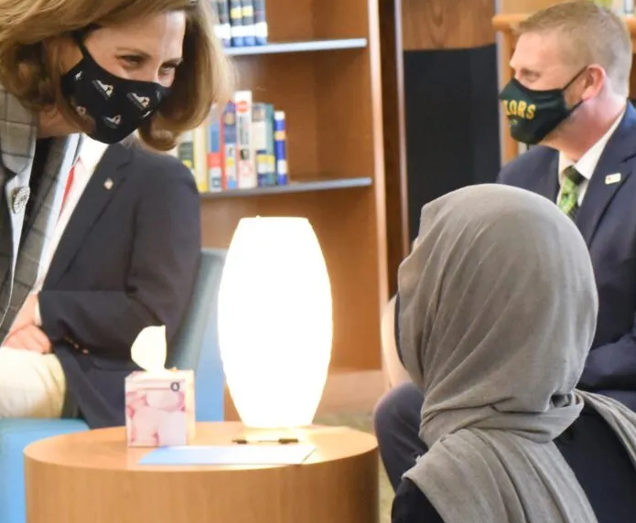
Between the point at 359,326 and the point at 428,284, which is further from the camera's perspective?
the point at 359,326

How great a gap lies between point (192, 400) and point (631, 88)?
164 inches

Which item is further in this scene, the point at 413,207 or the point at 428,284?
the point at 413,207

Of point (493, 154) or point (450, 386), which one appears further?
point (493, 154)

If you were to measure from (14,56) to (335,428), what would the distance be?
2.69 meters

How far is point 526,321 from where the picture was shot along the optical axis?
10.2 feet

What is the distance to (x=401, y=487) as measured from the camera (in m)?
3.05

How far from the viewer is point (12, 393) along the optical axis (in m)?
7.03

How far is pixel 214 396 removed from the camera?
719 cm

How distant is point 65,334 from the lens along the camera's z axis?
715 cm

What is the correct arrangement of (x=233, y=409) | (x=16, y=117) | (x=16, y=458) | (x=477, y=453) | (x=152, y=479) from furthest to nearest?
(x=233, y=409), (x=16, y=458), (x=152, y=479), (x=16, y=117), (x=477, y=453)

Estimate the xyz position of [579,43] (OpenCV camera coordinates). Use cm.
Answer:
(57, -48, 695)

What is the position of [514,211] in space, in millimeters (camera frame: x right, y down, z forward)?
(198, -50, 3187)

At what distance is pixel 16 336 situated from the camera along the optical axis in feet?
23.8

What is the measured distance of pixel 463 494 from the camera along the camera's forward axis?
302 centimetres

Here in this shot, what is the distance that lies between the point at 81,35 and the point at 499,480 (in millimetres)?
1015

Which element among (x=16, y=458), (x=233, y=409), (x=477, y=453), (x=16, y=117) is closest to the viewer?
(x=477, y=453)

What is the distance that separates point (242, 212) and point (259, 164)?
0.48 m

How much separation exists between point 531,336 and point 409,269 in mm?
238

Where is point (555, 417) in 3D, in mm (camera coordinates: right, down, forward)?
(238, 156, 3160)

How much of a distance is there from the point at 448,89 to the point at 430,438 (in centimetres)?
785

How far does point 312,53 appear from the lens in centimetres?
1084

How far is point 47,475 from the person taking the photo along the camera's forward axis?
5.91 m
